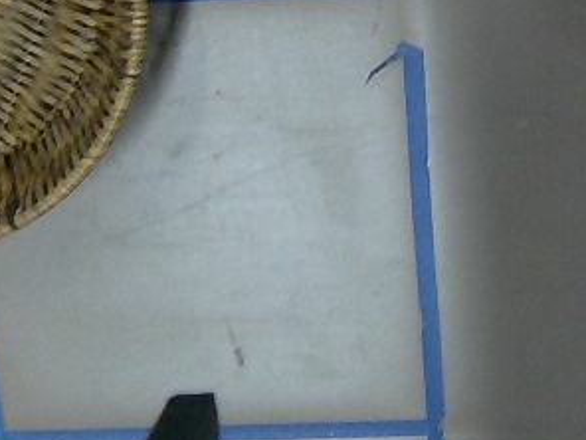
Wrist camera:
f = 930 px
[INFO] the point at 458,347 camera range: 20 in
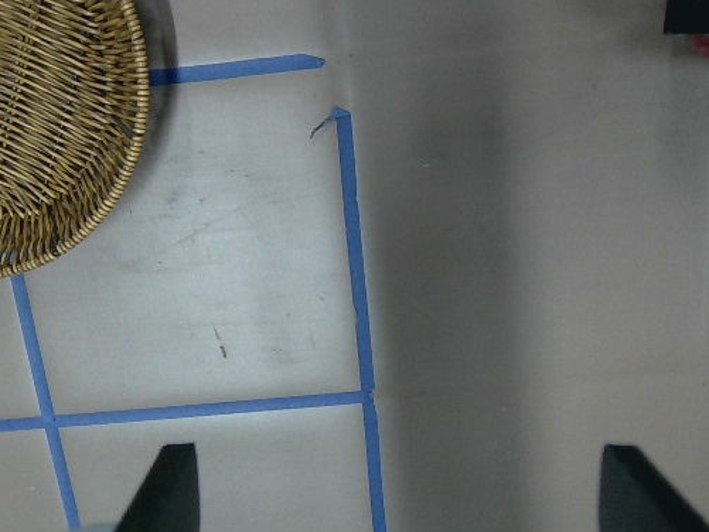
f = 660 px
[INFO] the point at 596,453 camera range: 20 in
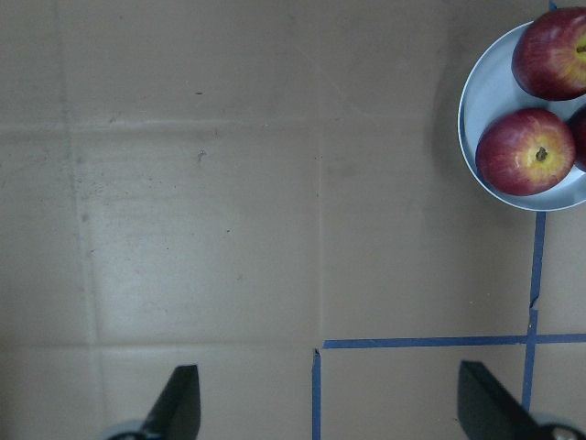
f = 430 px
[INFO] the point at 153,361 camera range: 18 in
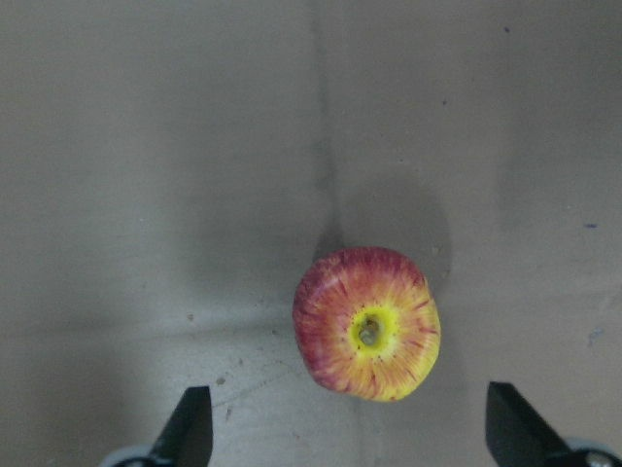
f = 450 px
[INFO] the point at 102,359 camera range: 10 in
